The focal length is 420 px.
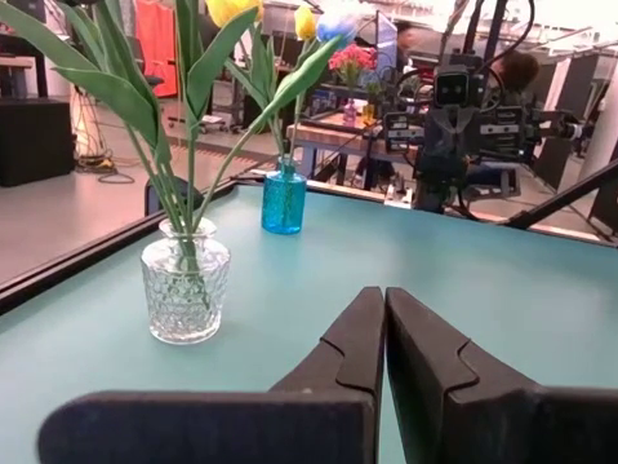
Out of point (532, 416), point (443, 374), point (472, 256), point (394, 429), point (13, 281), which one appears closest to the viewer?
point (532, 416)

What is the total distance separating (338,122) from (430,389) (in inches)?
81.21

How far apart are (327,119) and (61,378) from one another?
6.292ft

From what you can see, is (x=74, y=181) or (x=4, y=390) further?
(x=74, y=181)

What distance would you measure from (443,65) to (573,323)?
1.230 ft

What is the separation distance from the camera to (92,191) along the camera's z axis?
341.7 centimetres

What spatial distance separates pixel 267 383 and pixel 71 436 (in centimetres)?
31.4

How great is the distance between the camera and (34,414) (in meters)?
0.291

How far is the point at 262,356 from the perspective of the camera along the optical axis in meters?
0.366

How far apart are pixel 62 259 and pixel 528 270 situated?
594 mm

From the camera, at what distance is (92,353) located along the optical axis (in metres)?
0.351

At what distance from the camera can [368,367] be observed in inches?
2.51

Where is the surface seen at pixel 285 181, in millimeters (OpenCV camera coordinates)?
(-32, -74, 619)

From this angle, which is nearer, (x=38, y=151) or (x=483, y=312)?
(x=483, y=312)

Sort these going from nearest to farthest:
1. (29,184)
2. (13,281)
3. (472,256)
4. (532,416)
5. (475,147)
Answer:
(532,416), (13,281), (475,147), (472,256), (29,184)

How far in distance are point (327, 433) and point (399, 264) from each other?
1.796 feet

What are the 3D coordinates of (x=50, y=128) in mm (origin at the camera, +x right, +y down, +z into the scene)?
(-2040, -822, 3515)

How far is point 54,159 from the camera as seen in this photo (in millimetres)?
3612

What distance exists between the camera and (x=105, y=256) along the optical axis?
0.500 metres

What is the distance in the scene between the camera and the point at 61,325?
38.1cm

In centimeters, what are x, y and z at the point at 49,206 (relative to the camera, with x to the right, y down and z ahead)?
(-179.1, -17.9, 306.8)

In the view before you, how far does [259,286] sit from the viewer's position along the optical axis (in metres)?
0.478

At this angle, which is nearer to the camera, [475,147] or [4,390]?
[4,390]
